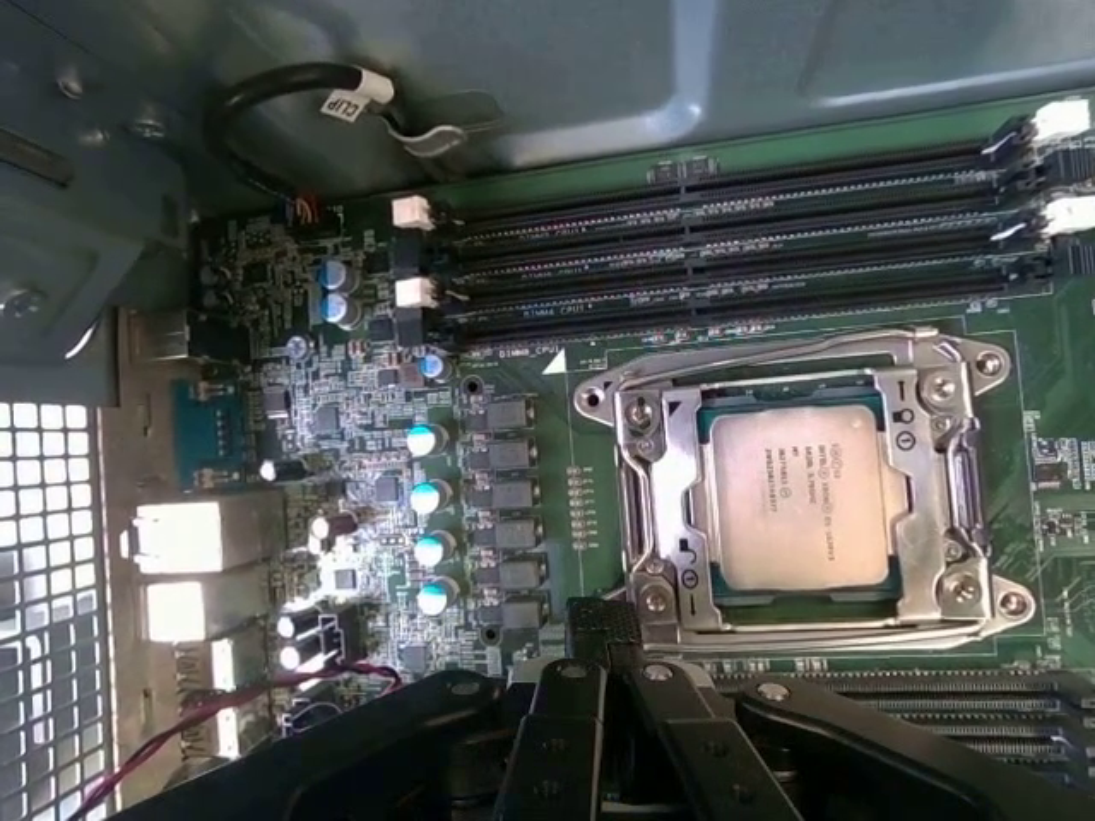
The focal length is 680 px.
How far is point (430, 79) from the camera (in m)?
0.142
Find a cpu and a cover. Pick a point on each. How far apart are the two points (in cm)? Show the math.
Cpu: at (799, 500), depth ≈ 15.8 cm
Cover: at (685, 507), depth ≈ 16.4 cm
Gap across the image ≈ 2.6 cm
Depth gap = 16.4 - 15.8 = 0.6 cm
Total distance = √(gap across the image² + depth gap²) = √(2.6² + 0.6²) = 2.7 cm
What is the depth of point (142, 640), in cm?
16.8
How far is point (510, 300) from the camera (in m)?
0.178
